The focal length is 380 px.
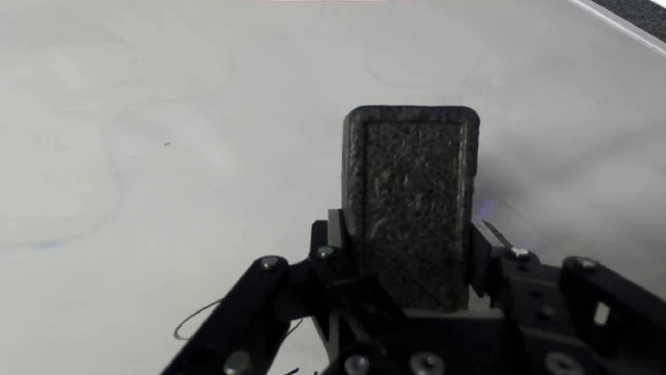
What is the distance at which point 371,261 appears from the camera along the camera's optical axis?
145mm

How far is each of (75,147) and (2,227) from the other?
0.06 metres

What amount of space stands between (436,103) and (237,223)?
0.600 ft

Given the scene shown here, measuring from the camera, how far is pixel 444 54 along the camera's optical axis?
0.33 meters

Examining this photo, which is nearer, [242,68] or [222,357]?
[222,357]

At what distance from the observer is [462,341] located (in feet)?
0.30

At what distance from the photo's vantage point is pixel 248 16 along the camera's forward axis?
0.31 m

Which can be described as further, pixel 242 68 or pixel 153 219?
pixel 242 68

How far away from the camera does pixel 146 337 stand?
0.571ft

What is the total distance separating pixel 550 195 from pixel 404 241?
0.18 metres

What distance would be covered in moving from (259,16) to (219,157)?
145 mm

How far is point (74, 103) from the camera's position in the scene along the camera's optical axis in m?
0.23

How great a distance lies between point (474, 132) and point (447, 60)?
0.691ft

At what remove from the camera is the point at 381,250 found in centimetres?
14.5

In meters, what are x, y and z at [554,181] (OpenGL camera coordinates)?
(0.163, 0.005, -0.278)

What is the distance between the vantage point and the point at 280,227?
0.21 metres

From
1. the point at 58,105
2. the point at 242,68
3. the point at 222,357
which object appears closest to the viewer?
the point at 222,357

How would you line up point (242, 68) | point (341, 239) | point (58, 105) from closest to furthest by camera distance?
point (341, 239) → point (58, 105) → point (242, 68)

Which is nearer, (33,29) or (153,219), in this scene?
(153,219)

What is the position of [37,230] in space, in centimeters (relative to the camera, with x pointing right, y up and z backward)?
(-14.9, -2.1, -19.0)

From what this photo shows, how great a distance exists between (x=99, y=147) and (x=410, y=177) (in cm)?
18.5

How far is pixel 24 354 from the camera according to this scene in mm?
162

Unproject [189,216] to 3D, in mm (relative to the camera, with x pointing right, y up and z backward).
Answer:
(-80, -16, -209)
